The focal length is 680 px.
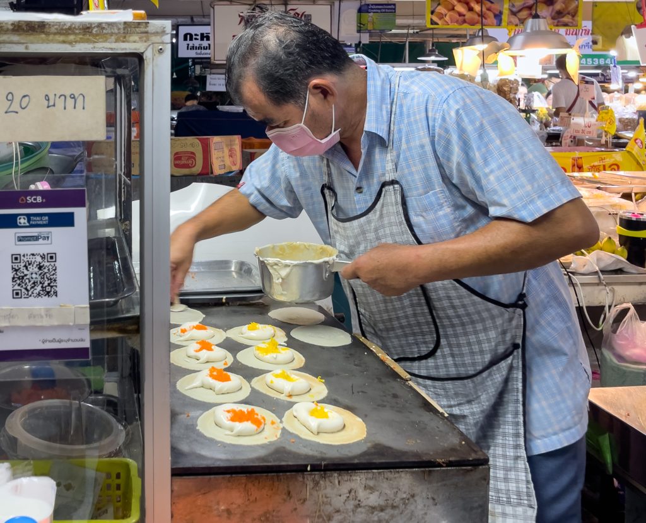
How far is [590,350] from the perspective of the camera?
3.83 m

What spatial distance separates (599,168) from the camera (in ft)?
20.1

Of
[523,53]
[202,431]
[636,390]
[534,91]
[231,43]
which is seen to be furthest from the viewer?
[534,91]

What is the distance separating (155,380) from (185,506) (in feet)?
1.14

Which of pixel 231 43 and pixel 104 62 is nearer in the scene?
pixel 104 62

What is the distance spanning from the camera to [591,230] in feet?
5.34

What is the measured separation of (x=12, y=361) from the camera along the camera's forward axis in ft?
3.38

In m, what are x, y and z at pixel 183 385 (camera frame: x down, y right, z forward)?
(0.33, -0.37, 1.80)

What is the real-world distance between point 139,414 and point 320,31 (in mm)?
1085

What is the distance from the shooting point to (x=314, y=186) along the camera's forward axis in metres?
2.13

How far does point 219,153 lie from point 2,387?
4.34m

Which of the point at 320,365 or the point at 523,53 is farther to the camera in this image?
the point at 523,53

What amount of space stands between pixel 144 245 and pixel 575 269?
107 inches

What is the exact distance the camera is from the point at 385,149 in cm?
187

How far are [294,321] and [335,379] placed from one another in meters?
0.57

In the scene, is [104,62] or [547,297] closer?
[104,62]

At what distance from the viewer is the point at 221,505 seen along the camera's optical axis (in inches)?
51.1

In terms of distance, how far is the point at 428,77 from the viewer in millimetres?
1859

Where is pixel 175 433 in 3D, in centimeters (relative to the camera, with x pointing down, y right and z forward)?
(37, -32, 148)

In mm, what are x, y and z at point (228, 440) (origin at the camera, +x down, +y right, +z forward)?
(378, -199, 1434)

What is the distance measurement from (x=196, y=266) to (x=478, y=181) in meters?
1.62

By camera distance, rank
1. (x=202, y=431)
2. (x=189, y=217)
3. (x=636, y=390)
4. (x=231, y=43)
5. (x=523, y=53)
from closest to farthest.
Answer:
(x=202, y=431), (x=231, y=43), (x=636, y=390), (x=189, y=217), (x=523, y=53)

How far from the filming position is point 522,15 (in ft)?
24.9
